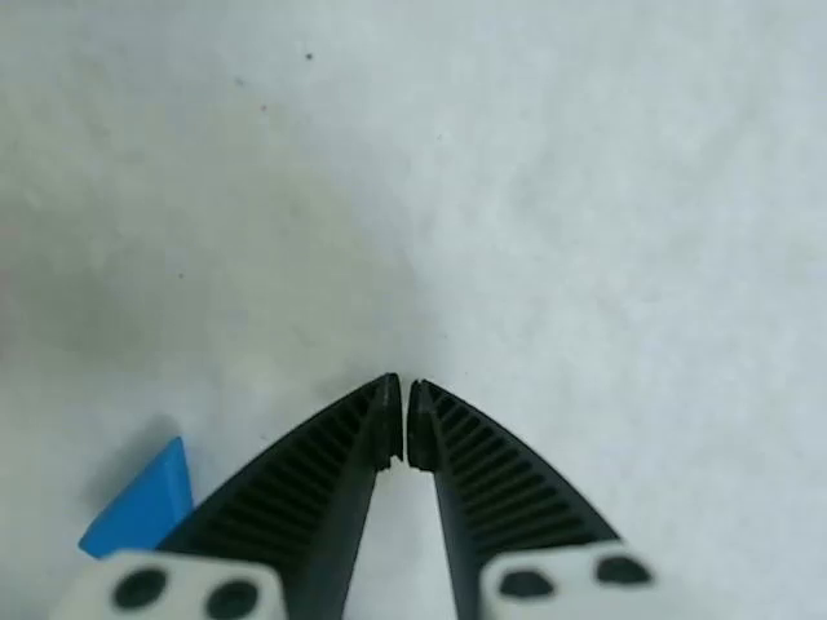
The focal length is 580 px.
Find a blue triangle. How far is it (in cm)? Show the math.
Pixel: (157, 500)
Endpoints: (101, 557), (187, 469)
Size in the image = sqrt((187 - 101)**2 + (557 - 469)**2) = 123 px
True size ~ 2.6 cm
Depth = focal length * true size / size in the image = 580 * 2.6 / 123 = 12.3 cm
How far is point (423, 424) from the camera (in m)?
0.111
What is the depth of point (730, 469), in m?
0.130
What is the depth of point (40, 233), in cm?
11.6
